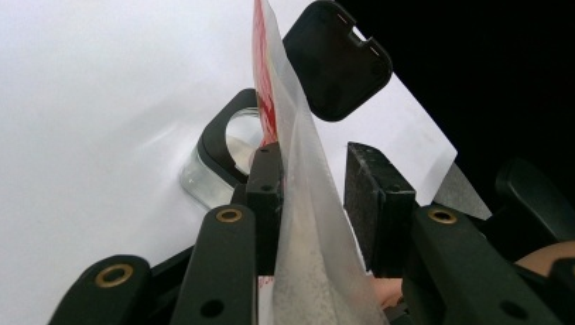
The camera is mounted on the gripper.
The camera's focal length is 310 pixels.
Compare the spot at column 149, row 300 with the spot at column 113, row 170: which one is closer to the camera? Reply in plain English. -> Between the spot at column 113, row 170 and the spot at column 149, row 300, the nearer to the camera turns out to be the spot at column 149, row 300.
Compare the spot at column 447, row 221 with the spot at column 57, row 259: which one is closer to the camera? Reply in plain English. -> Between the spot at column 57, row 259 and the spot at column 447, row 221, the nearer to the camera turns out to be the spot at column 447, row 221.
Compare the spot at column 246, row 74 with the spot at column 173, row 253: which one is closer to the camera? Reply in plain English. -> Between the spot at column 173, row 253 and the spot at column 246, row 74, the nearer to the camera turns out to be the spot at column 173, row 253.
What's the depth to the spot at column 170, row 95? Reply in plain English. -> The spot at column 170, row 95 sits 290 mm from the camera.
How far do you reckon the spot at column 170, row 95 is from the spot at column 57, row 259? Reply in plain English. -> The distance from the spot at column 170, row 95 to the spot at column 57, row 259 is 161 mm.
